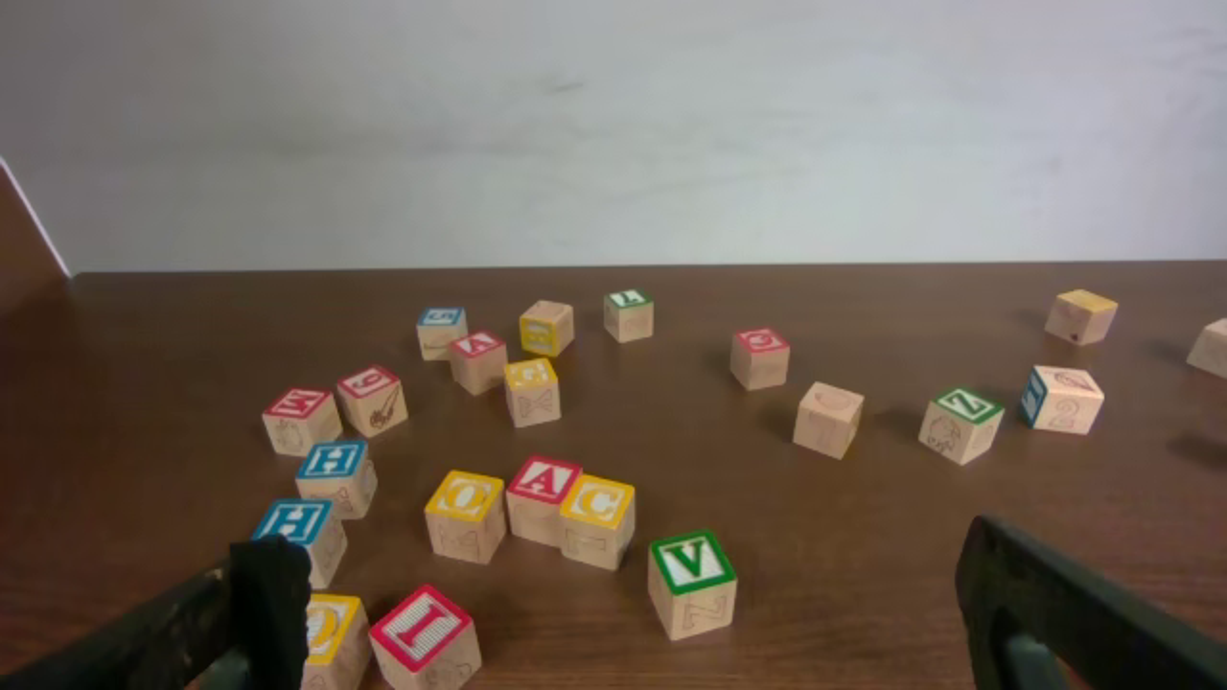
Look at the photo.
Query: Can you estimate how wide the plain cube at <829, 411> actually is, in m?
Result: 0.034 meters
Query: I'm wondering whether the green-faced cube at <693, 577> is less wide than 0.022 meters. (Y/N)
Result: N
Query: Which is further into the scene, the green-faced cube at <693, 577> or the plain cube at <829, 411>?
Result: the plain cube
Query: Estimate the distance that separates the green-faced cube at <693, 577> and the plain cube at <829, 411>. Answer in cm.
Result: 14.8 centimeters
